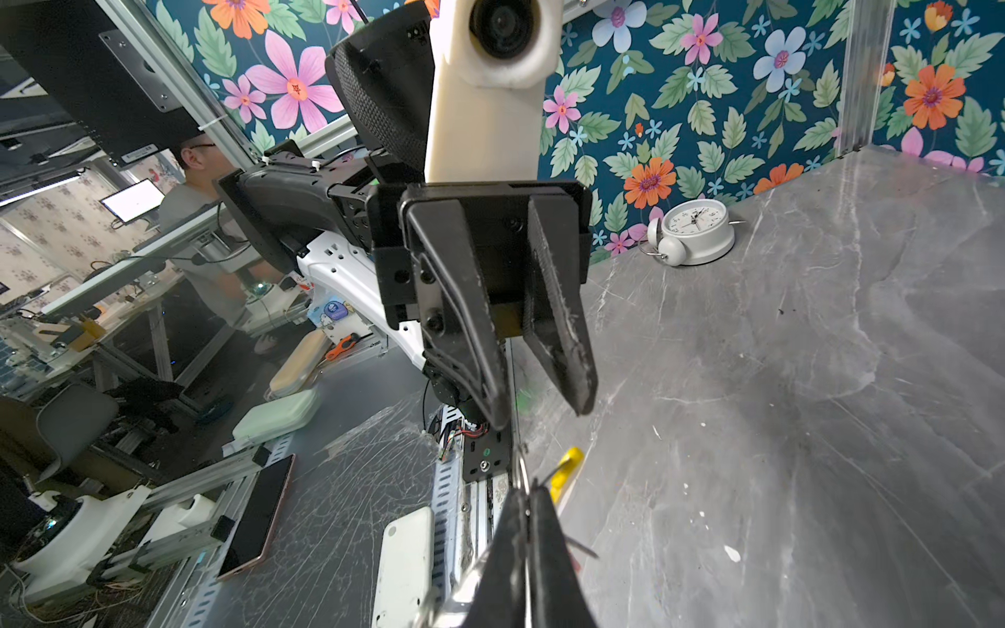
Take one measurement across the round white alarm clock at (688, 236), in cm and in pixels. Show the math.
Real size: about 11.3 cm
Edge pixels: (682, 203), (694, 264)
Size in pixels = sqrt((694 - 682)^2 + (264 - 203)^2) = 62 px
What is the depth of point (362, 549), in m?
0.451
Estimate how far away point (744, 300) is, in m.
0.500
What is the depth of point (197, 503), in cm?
62.6
